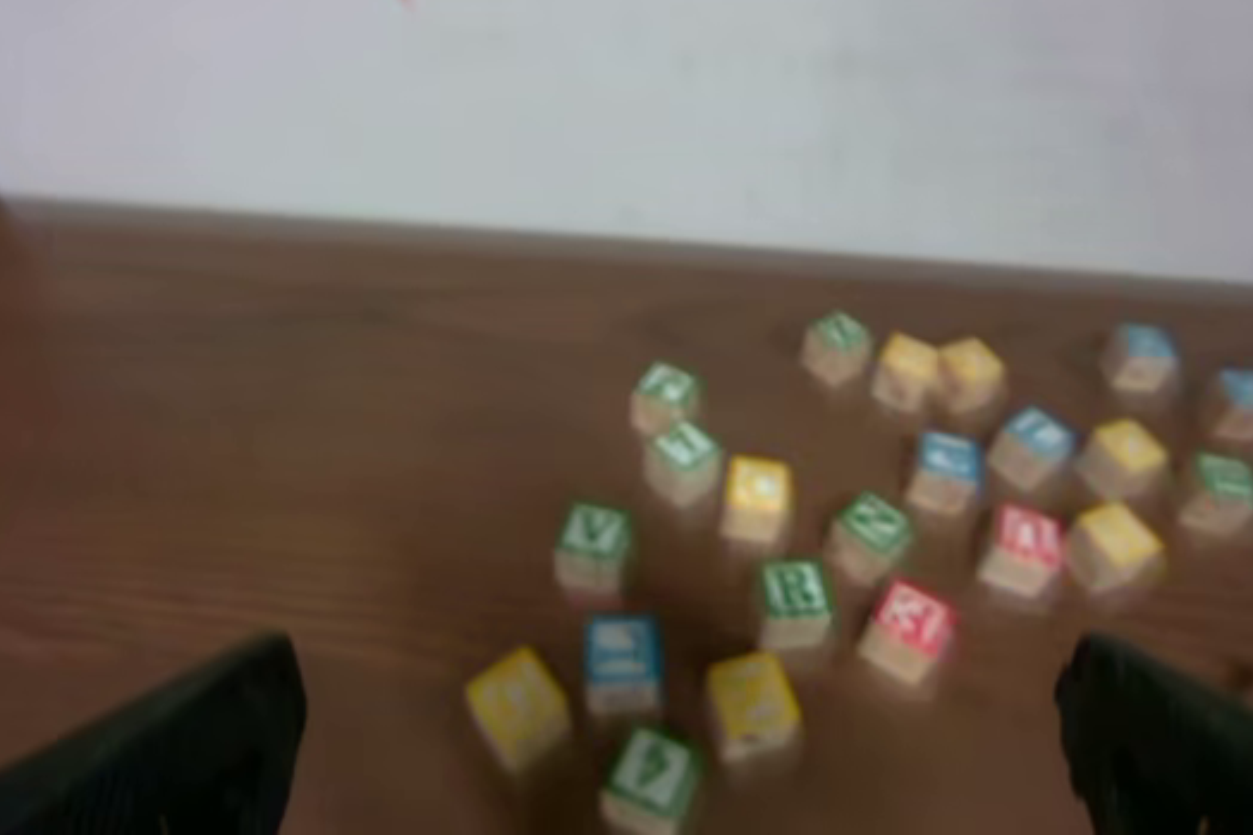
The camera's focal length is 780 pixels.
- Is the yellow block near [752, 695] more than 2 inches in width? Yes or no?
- no
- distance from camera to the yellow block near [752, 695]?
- approximately 12.5 inches
